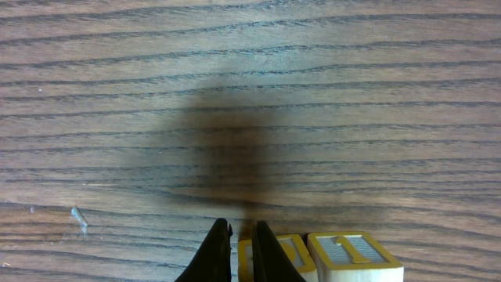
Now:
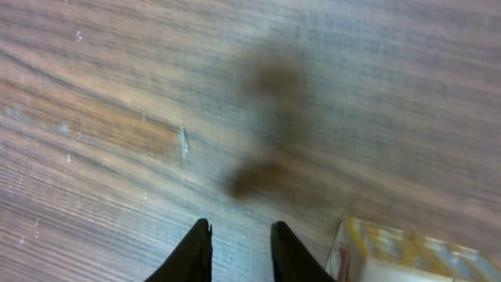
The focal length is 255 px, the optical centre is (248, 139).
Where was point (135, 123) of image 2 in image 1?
[25, 215]
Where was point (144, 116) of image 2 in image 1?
[32, 206]
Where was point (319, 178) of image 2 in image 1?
[212, 211]
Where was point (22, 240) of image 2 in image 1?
out of view
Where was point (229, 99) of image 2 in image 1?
[108, 166]
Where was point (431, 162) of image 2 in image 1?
[297, 167]
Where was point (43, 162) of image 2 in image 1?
out of view
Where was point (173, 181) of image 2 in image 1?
[80, 257]
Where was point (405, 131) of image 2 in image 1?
[267, 149]
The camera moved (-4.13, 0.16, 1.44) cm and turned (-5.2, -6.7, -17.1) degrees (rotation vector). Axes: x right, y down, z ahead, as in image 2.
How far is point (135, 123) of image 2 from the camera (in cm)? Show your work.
In image 1: (25, 215)
Lens distortion: small
Without the rotation = (25, 215) rotated by (5.2, 6.7, 17.1) degrees = (67, 128)
Shift in x = 67 − 135 = -68 px
Pixels from centre = 67 − 248 = -181 px
Depth = (focal length × move right − pixels from centre × move ahead) / shift = (255 × (-4.13) − (-181) × 1.44) / (-68) = (-1053.15 − (-260.64)) / (-68) = -792.51 / (-68) = 11.7 cm
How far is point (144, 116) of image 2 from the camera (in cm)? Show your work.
In image 1: (32, 206)
Lens distortion: small
Without the rotation = (32, 206) rotated by (5.2, 6.7, 17.1) degrees = (74, 122)
Shift in x = 74 − 144 = -70 px
Pixels from centre = 74 − 248 = -174 px
Depth = (focal length × move right − pixels from centre × move ahead) / shift = (255 × (-4.13) − (-174) × 1.44) / (-70) = (-1053.15 − (-250.56)) / (-70) = -802.59 / (-70) = 11.5 cm
